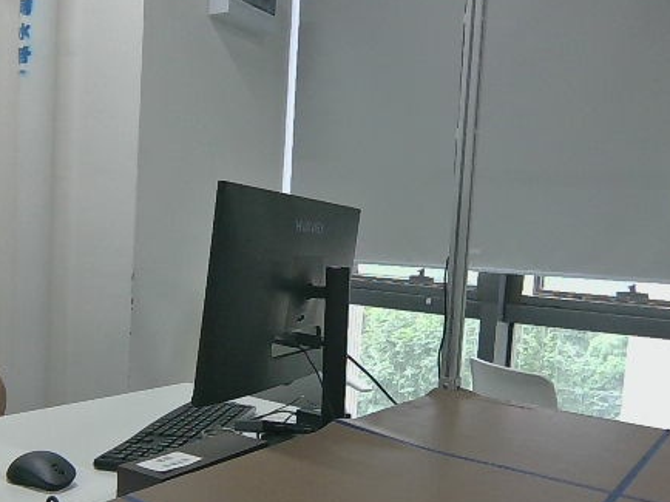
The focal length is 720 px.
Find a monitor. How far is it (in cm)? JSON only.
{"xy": [277, 300], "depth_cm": 114.0}
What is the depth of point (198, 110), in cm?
251.5
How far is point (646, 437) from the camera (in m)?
1.093
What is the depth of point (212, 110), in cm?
256.7
